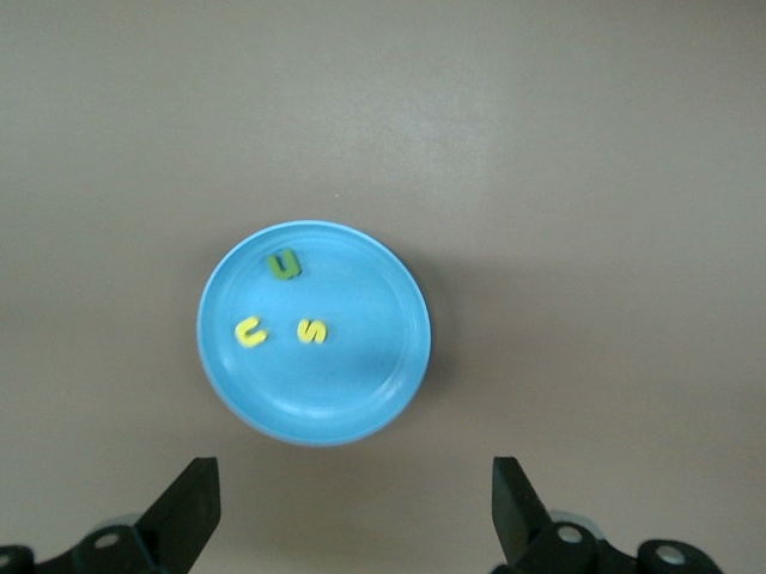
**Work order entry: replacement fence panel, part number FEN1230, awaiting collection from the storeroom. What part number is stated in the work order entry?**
FEN1230

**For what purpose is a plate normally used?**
A plate is normally used for serving or holding food.

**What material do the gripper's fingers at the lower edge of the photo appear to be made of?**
Black plastic or metal

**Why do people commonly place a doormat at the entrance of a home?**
People place a doormat at the entrance so that dirt and moisture can be wiped from shoes before entering.

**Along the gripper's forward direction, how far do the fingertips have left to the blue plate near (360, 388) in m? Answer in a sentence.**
Along the gripper's pointing direction, the blue plate near (360, 388) lies ahead of the fingertips by 0.250 meters.

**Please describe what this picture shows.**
The picture shows a round blue plate holding one green and two yellow letter-shaped pieces on a plain greyish-beige surface, with two black gripper fingers at the lower edge.

